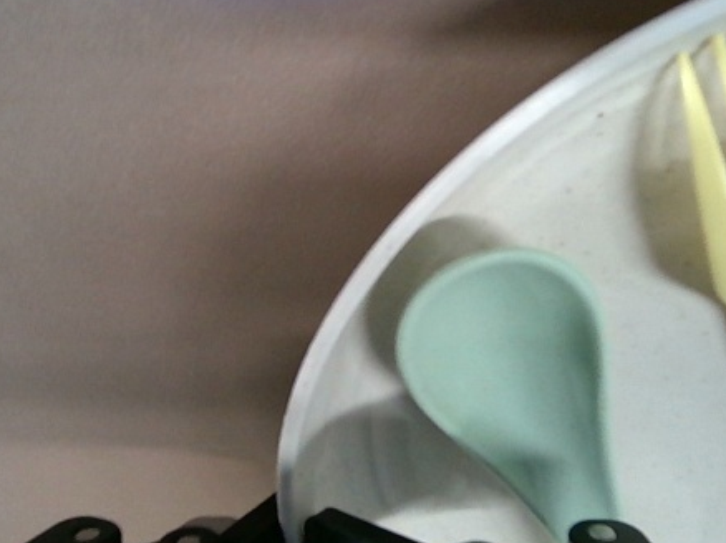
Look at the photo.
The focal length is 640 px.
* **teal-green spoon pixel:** (x=517, y=370)
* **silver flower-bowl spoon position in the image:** not in frame
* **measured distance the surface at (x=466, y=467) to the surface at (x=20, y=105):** 12.9cm
